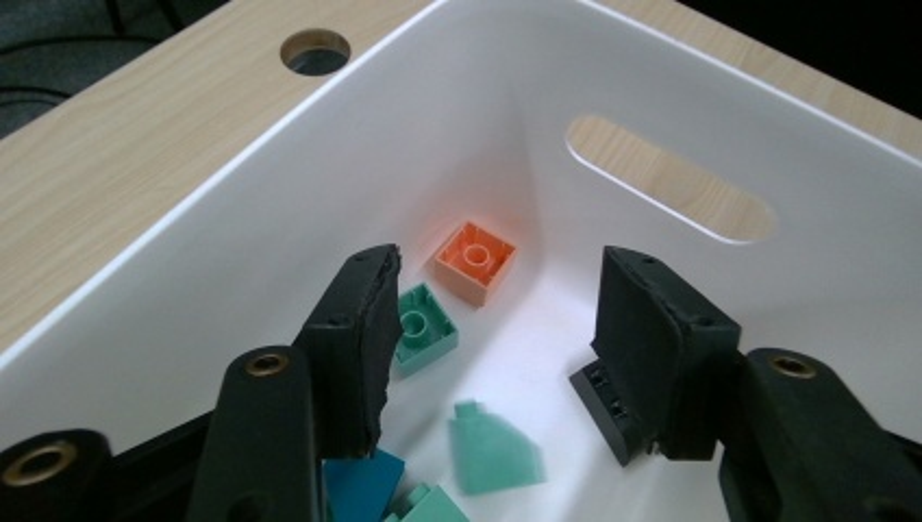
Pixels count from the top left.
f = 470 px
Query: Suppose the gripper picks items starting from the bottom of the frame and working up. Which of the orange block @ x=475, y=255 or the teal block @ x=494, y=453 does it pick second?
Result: the orange block
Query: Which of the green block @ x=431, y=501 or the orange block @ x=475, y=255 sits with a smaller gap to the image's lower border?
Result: the green block
